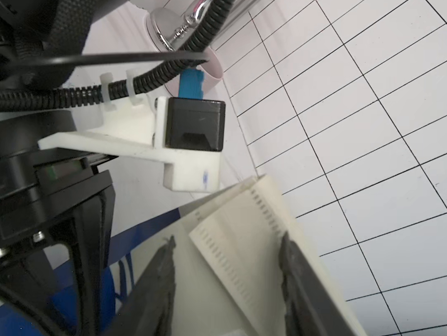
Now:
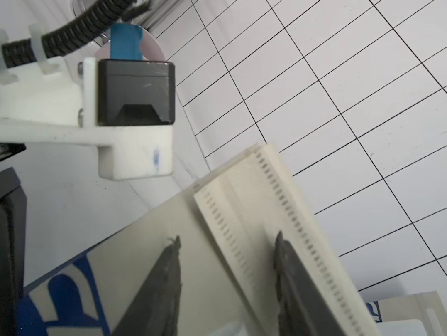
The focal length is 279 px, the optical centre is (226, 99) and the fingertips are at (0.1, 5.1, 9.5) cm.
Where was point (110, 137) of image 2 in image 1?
[173, 156]
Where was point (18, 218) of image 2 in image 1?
[109, 208]
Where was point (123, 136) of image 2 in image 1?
[182, 157]
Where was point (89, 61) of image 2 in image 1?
[162, 99]
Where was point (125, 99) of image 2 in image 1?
[186, 128]
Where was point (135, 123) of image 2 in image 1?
[191, 147]
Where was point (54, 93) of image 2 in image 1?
[138, 119]
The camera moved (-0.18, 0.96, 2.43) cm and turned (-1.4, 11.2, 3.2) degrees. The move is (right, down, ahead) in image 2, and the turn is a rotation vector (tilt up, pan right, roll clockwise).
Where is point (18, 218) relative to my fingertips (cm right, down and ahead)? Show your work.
Match in image 1: (109, 208)
Lens distortion: small
Corrected for the turn = (109, 208) rotated by (1.4, -11.2, -3.2) degrees = (47, 220)
Parallax in x = 47 - 18 = 29 px
Pixels from centre = 47 - 226 = -179 px
Depth = (focal length · move right - pixels from centre · move ahead) / parallax = (279 · (-0.18) - (-179) · 2.43) / 29 = (-50.22 - (-434.97)) / 29 = 384.75 / 29 = 13.3 cm
Right of the camera ≈ -9.9 cm
Down from the camera ≈ 5.3 cm
Offset = (right, down, depth) - fingertips = (-9.9, 5.3, 13.3) - (0.1, 5.1, 9.5) = (-10.0, 0.2, 3.8) cm
Between the fingers? no
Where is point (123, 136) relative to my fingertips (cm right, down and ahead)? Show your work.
Match in image 1: (182, 157)
Lens distortion: small, but non-square pixels can throw off triangulation
Depth ≈ 11.5 cm
Right of the camera = (x - centre x) · depth / focal length = (123 - 226) · 11.5 / 279 = -4.2 cm
Down from the camera = (y - centre y) · depth / focal length = (136 - 99) · 11.5 / 279 = 1.5 cm
Offset = (right, down, depth) - fingertips = (-4.2, 1.5, 11.5) - (0.1, 5.1, 9.5) = (-4.3, -3.6, 2.0) cm
Between the fingers? no
